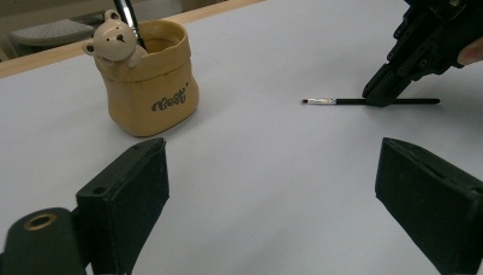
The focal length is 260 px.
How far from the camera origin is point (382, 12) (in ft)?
1.510

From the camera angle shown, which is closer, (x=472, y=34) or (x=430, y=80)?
(x=472, y=34)

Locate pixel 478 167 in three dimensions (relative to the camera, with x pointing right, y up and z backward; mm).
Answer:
(202, -25, -218)

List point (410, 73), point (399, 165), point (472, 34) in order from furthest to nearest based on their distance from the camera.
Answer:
1. point (410, 73)
2. point (472, 34)
3. point (399, 165)

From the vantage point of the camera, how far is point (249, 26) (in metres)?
0.421

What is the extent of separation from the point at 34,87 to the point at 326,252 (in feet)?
1.157

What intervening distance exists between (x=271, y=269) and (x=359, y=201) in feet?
0.278

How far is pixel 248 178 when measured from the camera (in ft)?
0.698

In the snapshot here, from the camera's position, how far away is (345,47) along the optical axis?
369 mm

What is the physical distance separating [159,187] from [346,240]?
0.141m

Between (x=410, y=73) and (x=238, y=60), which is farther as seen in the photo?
(x=238, y=60)

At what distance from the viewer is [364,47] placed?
14.50 inches

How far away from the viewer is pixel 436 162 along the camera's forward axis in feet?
0.249

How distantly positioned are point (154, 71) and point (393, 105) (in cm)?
24.3

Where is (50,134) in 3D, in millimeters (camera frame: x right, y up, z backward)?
(-183, 3, -251)

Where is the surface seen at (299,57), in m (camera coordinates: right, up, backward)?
(0.079, 0.108, -0.350)

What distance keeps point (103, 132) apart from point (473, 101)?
1.284ft

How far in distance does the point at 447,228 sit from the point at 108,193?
0.283ft

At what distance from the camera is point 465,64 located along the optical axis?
213mm

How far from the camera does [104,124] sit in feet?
0.851

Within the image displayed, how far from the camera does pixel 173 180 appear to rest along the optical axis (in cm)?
21.3

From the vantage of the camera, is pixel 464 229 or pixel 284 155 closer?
pixel 464 229

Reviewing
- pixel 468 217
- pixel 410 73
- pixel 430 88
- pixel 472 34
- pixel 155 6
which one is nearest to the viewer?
pixel 468 217
